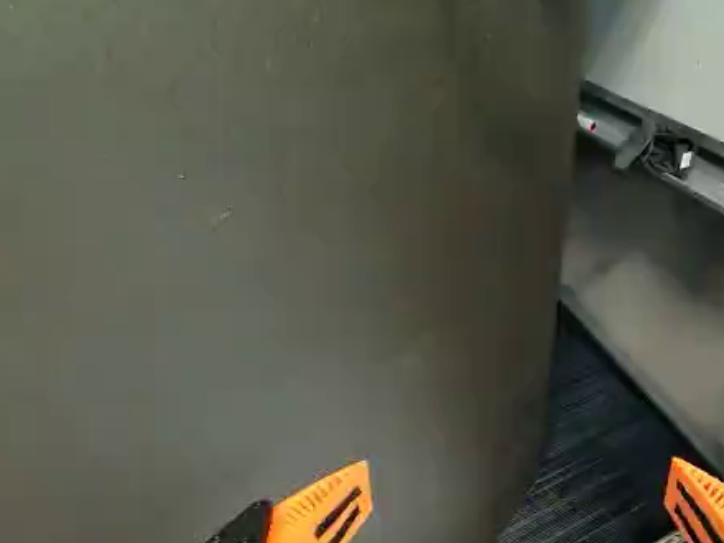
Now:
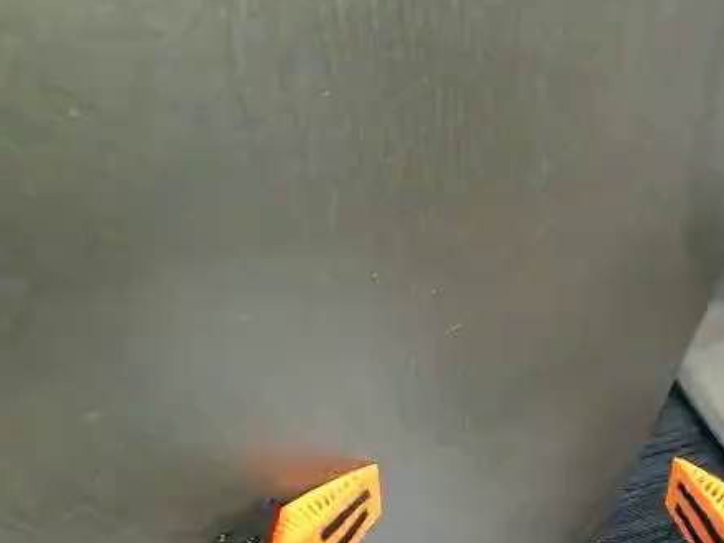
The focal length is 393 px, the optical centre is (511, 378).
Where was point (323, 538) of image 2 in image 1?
moved
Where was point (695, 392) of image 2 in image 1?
[592, 323]
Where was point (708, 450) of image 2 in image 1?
[611, 372]
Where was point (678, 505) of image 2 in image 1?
on the gripper
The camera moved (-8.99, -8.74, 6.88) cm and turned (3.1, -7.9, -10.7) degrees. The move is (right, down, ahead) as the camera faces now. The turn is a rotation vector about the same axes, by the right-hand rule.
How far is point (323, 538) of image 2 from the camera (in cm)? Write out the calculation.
Same point in image 1: it moved, so can't triangulate
Depth by eye ~ 14.7 cm
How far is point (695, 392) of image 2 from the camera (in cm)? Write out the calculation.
Same point in image 1: (592, 323)
Lens distortion: small
With the camera's turn undone = (592, 323) rotated by (-3.1, 7.9, 10.7) degrees = (657, 364)
Disparity in x = 657 - 695 = -38 px
Pixels from centre = 657 - 511 = 146 px
Depth = (focal length * move right - pixels from centre * move ahead) / disparity = (393 * (-8.99) - 146 * 6.88) / (-38) = (-3533.07 - 1004.48) / (-38) = -4537.55 / (-38) = 119.4 cm
